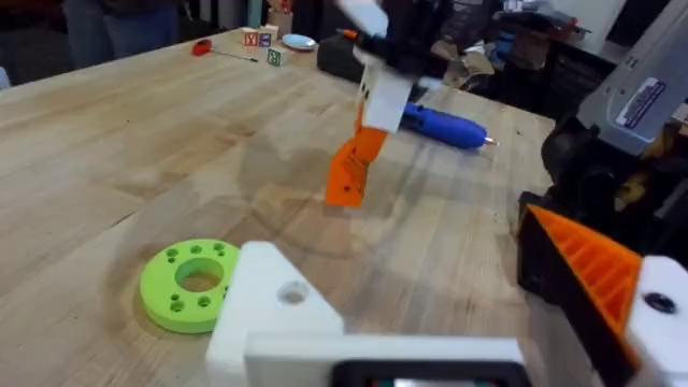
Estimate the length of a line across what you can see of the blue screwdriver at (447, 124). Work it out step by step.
Real size ~ 4.8 cm
Edges: (442, 142), (451, 114)
Size in pixels = sqrt((451 - 442)**2 + (142 - 114)**2) = 29 px
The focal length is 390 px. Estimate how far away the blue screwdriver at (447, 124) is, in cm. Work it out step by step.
Distance from the camera = focal length * real size / size in pixels = 390 * 4.8 / 29 = 64.6 cm
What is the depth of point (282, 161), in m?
0.524
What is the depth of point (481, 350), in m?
0.081
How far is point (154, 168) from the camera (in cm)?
45.9
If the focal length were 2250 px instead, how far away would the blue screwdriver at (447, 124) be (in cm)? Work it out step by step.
Distance from the camera = focal length * real size / size in pixels = 2250 * 4.8 / 29 = 372.4 cm
